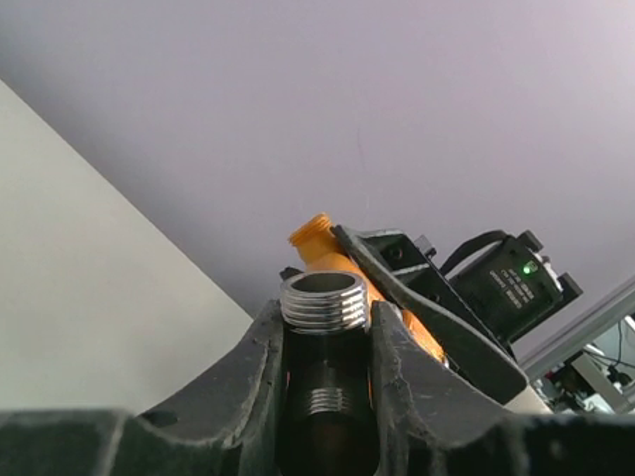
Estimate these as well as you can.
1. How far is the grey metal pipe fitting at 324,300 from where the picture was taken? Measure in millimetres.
124 millimetres.
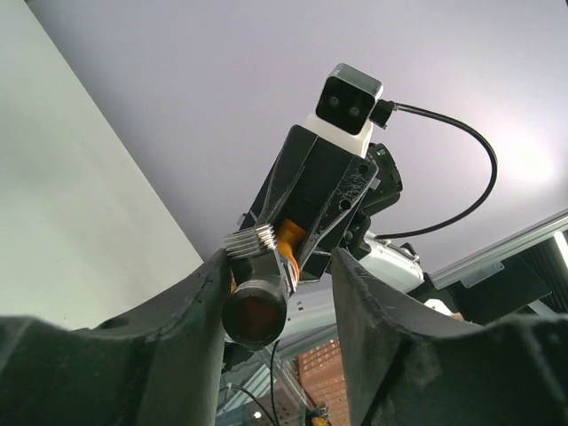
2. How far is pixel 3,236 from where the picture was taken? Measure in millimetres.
399 millimetres.
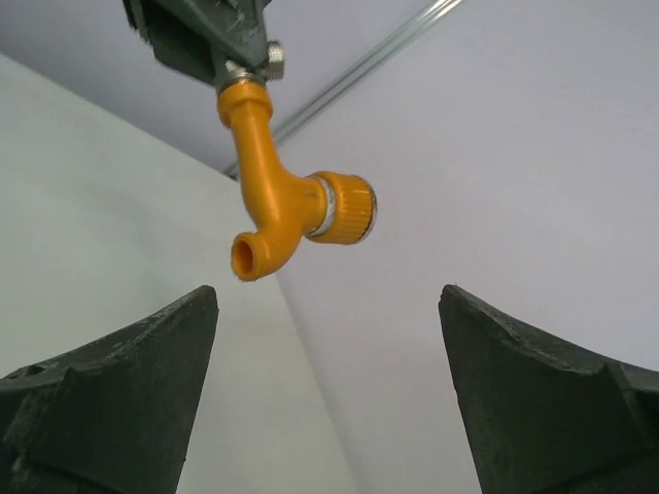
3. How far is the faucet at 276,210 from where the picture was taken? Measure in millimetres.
167 millimetres.
